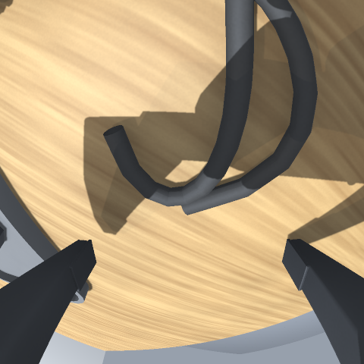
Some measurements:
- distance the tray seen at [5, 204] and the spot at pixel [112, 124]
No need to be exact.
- About 8 cm
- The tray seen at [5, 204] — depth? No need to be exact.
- About 9 cm
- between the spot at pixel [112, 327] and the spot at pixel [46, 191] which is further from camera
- The spot at pixel [112, 327]
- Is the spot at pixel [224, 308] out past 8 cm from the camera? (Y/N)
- Y
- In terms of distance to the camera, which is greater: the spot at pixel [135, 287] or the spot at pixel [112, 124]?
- The spot at pixel [135, 287]
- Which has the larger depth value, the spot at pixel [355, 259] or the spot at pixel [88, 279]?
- The spot at pixel [88, 279]
